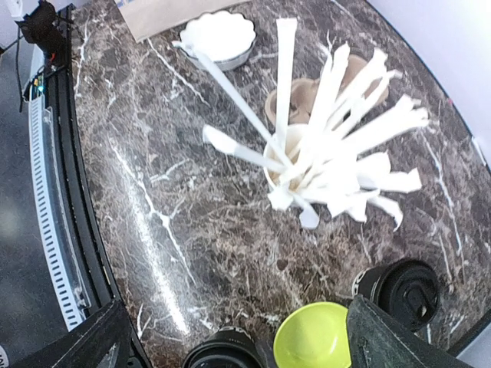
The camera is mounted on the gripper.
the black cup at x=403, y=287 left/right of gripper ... right
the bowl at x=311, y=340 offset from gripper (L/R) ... right by 3.9 inches
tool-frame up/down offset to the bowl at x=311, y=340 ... down by 9.4 inches
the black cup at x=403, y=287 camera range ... 8.6 inches
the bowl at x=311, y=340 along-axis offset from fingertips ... 4.8 inches
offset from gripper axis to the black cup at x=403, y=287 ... right by 6.6 inches, down by 4.1 inches
